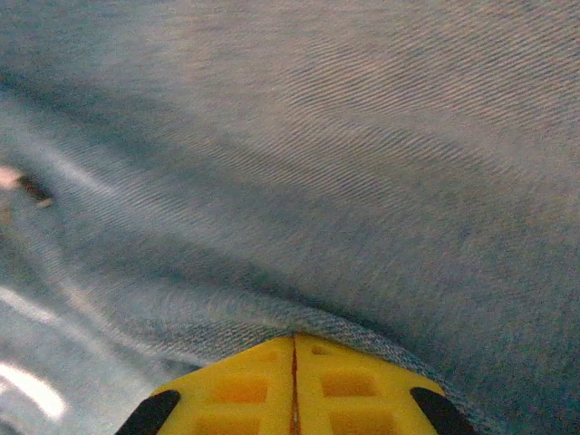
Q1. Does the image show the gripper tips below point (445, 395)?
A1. No.

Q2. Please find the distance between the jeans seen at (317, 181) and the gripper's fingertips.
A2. Close to 49 mm.

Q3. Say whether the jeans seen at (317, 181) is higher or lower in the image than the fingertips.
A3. In the image, the jeans seen at (317, 181) appears higher than the fingertips.

